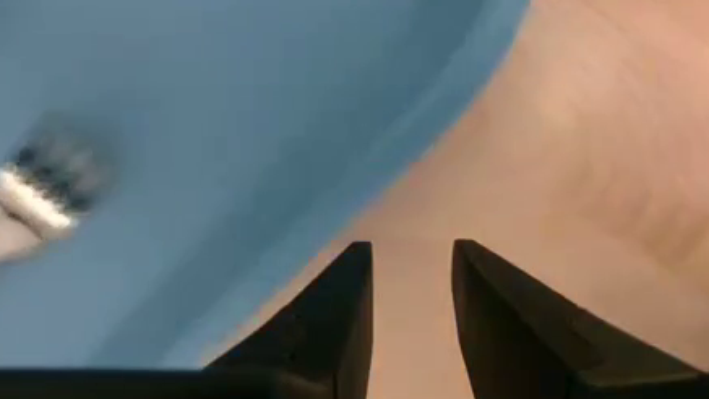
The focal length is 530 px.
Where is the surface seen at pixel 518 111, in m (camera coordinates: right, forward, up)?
(0.041, 0.128, 0.022)

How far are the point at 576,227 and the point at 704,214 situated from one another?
3.3cm

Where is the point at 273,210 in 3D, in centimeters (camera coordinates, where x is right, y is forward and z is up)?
(-2.1, 13.7, -0.3)

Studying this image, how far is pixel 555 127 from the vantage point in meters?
0.129

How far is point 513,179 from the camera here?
0.134 m

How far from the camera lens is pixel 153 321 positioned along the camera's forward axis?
146 mm

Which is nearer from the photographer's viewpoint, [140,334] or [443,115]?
[443,115]

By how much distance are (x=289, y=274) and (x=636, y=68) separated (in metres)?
0.102

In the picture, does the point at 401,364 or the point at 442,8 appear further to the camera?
the point at 401,364

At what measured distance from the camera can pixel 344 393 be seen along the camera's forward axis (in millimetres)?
67

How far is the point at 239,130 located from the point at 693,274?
0.127 m

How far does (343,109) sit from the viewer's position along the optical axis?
0.417ft

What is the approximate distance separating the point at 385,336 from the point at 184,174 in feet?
0.235

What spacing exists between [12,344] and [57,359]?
14mm

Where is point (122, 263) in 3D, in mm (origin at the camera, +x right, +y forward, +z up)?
(-62, 140, -17)

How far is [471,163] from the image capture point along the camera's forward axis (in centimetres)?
13.3

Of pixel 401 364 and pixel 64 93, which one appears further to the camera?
pixel 401 364

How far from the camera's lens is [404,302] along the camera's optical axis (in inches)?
5.82

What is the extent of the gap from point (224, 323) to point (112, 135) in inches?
2.31

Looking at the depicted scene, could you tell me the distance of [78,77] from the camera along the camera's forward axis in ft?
0.408

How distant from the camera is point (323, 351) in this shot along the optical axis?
0.207 feet
